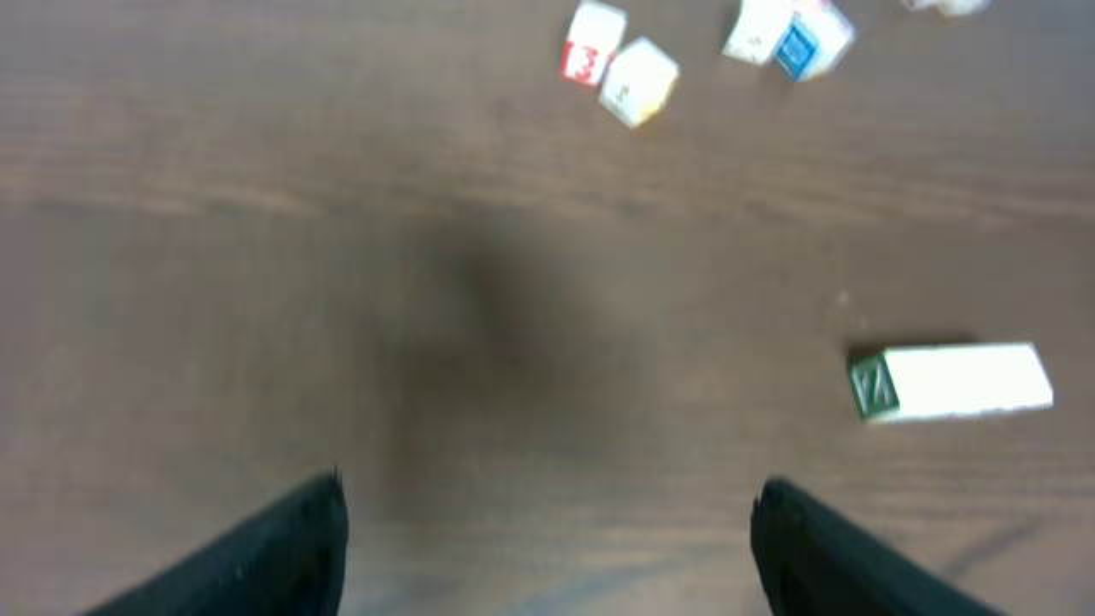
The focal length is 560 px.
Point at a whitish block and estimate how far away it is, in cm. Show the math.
Pixel: (964, 379)
Edge pixels: (853, 387), (1046, 375)
Size in pixels = √((1046 − 853)² + (387 − 375)²) = 193 px
True size ≈ 9.5 cm
Distance = focal length × true size / size in pixels = 560 × 9.5 / 193 = 27.6 cm
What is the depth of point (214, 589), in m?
0.060
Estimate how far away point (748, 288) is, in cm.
31.4
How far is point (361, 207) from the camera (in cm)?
29.8
